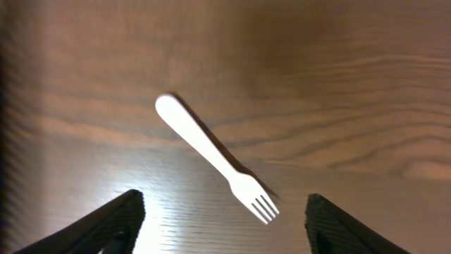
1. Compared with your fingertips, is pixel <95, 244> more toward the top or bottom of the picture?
bottom
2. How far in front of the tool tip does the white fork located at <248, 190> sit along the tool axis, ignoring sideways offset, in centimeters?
about 11.3 cm
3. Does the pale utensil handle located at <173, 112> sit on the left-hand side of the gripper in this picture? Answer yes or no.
yes
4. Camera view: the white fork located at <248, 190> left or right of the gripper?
right
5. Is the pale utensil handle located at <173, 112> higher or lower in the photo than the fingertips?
higher
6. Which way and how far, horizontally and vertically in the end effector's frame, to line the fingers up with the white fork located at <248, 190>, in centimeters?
right: 2.5 cm, then down: 8.5 cm
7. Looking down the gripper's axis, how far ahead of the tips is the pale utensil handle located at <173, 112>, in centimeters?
about 13.8 cm
